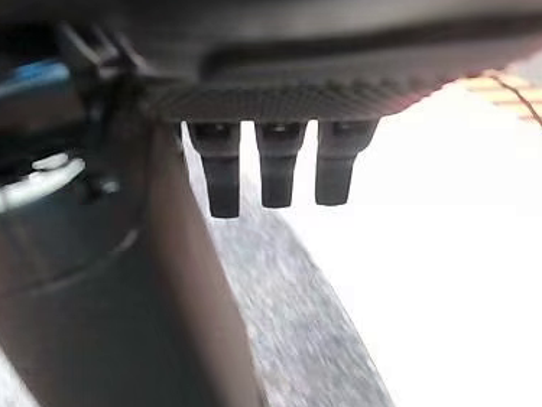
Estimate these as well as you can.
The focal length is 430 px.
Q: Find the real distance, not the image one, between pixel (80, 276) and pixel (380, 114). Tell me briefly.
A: Between pixel (80, 276) and pixel (380, 114), the distance is 0.056 m.
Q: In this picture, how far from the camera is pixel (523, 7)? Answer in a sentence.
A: The distance from the camera to pixel (523, 7) comes out to 0.052 m.
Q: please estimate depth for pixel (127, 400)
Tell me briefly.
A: The range from the camera to pixel (127, 400) is 0.055 m.
